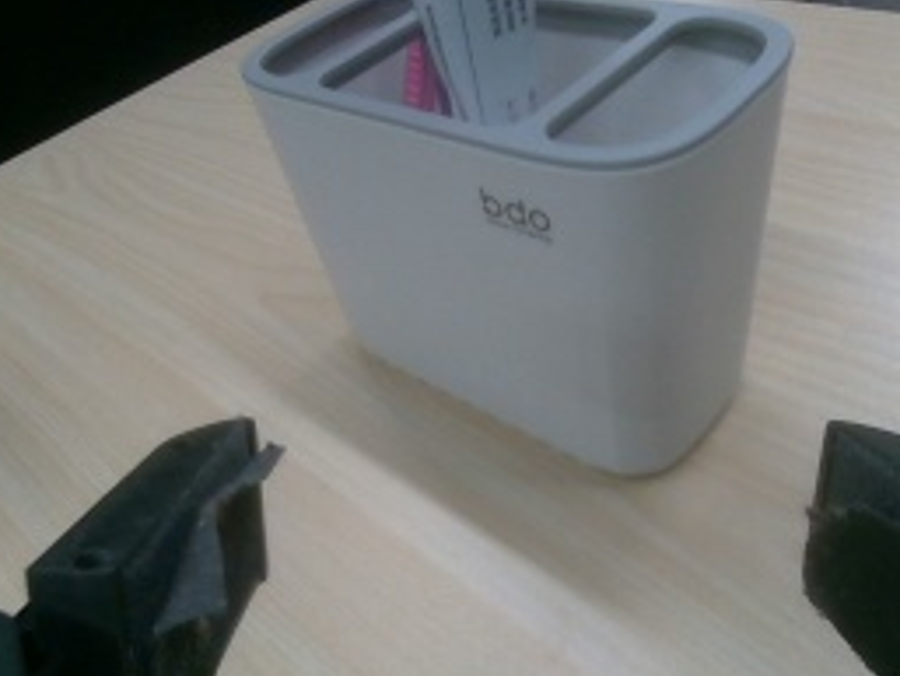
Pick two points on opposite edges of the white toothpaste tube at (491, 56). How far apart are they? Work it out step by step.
Physical span ≈ 2.7 cm
Opposite edges: (432, 56), (534, 56)
Span in the image = 534 - 432 = 102 px
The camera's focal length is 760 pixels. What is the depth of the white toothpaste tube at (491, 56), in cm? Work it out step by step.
Depth = focal length · physical span / span in the image = 760 · 2.7 / 102 = 20.1 cm
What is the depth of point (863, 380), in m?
0.252
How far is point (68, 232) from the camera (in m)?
0.413
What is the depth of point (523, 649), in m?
0.210
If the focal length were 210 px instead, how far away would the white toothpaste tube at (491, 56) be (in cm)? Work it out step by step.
Depth = focal length · physical span / span in the image = 210 · 2.7 / 102 = 5.6 cm
